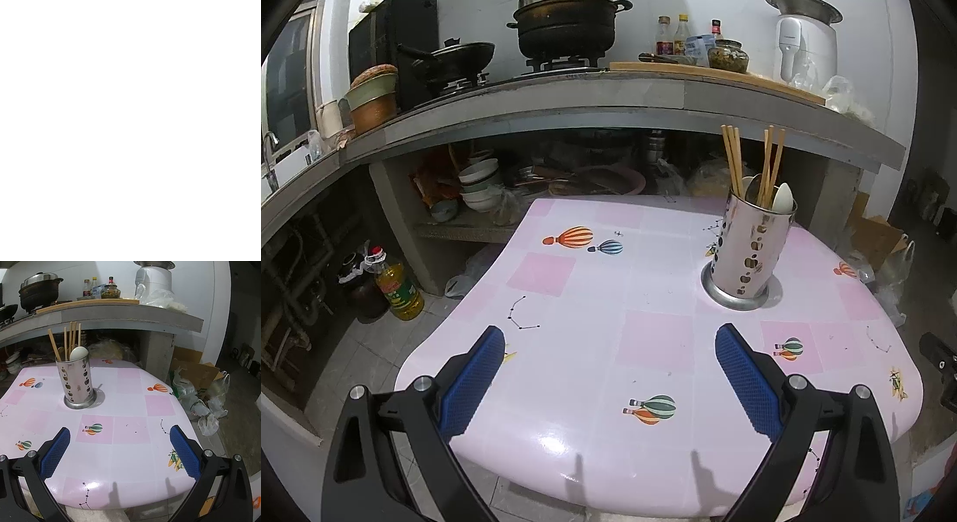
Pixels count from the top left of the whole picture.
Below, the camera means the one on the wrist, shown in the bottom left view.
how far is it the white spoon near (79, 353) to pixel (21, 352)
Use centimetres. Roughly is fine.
Around 88 centimetres, point to point.

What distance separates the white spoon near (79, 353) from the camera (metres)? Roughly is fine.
0.29 metres or so.

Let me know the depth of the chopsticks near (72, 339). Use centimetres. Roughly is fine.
30 centimetres, roughly.

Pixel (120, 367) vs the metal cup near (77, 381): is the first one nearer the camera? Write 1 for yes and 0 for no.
0

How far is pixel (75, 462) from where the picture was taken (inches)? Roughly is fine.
Maybe 9 inches.

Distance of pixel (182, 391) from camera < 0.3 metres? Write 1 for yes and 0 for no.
0

